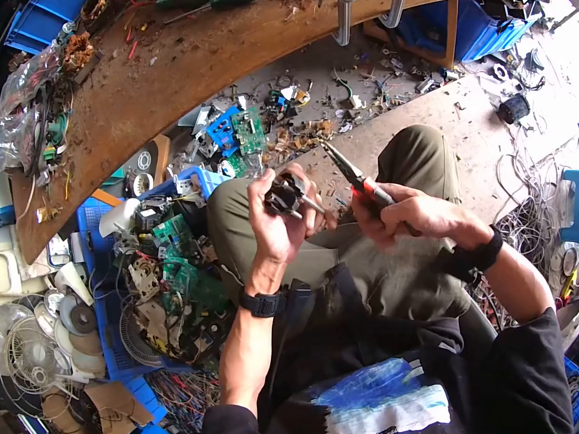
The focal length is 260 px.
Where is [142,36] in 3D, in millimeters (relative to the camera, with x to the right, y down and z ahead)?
(-248, -307, 299)

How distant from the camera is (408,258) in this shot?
395 millimetres

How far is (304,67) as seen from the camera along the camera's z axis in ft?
3.212

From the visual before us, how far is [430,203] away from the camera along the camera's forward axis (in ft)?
0.842

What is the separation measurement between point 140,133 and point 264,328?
34.1 cm

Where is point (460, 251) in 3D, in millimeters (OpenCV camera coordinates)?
(245, 51, 304)

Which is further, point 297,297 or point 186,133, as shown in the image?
point 186,133

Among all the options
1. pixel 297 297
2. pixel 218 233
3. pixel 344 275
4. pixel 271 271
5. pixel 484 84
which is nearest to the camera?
pixel 271 271

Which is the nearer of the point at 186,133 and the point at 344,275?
the point at 344,275

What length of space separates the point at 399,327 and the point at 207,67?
0.482 m

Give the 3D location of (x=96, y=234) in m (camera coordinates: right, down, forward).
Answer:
(-0.879, 0.089, 0.920)

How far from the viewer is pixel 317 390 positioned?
0.333m

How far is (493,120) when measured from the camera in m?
0.812

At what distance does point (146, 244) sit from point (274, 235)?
0.517m

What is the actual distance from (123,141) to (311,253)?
37.1 centimetres

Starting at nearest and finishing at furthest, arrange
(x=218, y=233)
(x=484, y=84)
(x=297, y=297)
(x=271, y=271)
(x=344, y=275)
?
(x=271, y=271) < (x=297, y=297) < (x=344, y=275) < (x=218, y=233) < (x=484, y=84)

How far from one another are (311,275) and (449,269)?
0.759ft

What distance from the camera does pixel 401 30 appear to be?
78.7 centimetres

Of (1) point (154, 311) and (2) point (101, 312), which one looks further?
(2) point (101, 312)

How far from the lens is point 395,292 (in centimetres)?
38.9

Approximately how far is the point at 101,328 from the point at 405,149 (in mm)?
1260

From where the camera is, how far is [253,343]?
0.338m

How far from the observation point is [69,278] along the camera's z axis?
2.440ft
